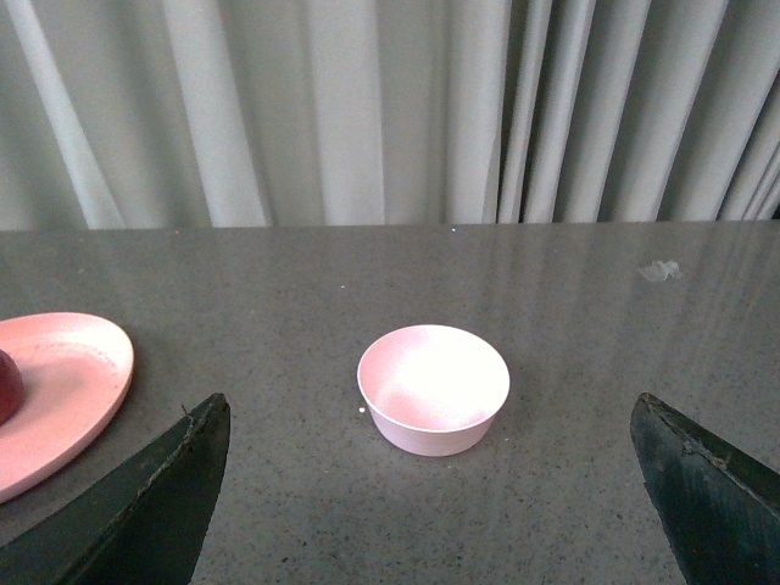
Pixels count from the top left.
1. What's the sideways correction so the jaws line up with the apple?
32.6 centimeters to the left, approximately.
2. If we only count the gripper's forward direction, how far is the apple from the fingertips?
23.5 centimeters ahead.
